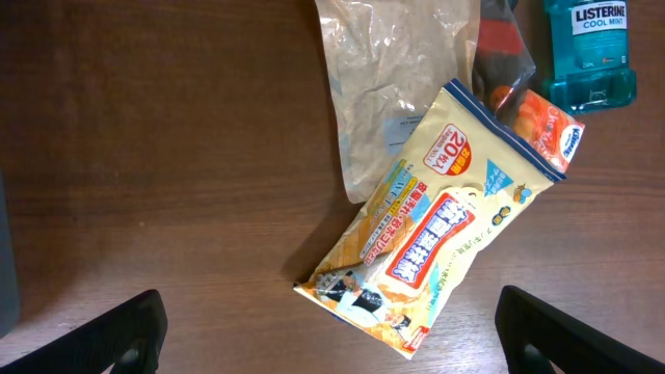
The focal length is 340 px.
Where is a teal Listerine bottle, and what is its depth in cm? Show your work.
Pixel: (589, 52)
Edge pixels: (553, 57), (629, 57)
Apparent span = 629 - 553 = 76 px
True span: about 6.7 cm
Distance = focal length * true span / apparent span = 340 * 6.7 / 76 = 30.0 cm
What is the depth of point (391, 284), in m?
0.284
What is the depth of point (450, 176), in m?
0.272
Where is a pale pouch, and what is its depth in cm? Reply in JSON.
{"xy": [390, 94], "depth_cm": 29.2}
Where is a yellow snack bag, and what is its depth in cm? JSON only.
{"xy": [447, 234], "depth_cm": 28.5}
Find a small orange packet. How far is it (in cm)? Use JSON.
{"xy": [546, 119], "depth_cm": 31.1}
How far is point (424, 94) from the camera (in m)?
0.291
